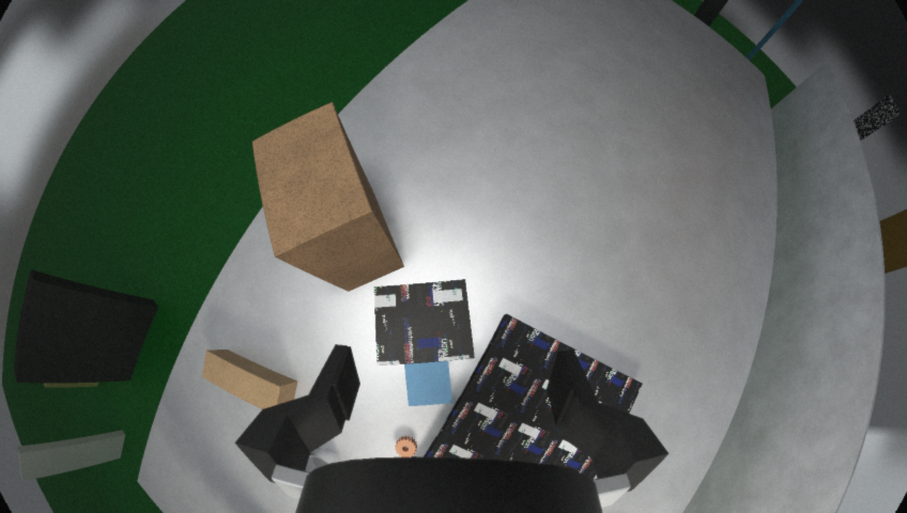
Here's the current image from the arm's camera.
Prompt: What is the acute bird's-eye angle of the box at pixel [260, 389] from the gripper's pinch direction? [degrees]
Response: 12

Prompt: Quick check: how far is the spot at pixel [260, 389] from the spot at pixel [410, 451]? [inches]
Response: 8.1

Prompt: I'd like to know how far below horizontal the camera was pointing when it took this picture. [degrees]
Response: 76

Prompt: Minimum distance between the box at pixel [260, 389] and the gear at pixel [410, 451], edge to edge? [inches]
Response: 6.0

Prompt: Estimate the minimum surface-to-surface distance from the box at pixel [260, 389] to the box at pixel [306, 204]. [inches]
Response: 5.8

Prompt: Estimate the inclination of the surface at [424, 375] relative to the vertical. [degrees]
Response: 90

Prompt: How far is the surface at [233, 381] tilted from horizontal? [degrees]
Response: 0

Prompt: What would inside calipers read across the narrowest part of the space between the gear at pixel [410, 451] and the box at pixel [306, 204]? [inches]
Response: 8.1

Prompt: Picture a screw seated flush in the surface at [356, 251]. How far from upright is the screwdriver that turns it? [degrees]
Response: 90

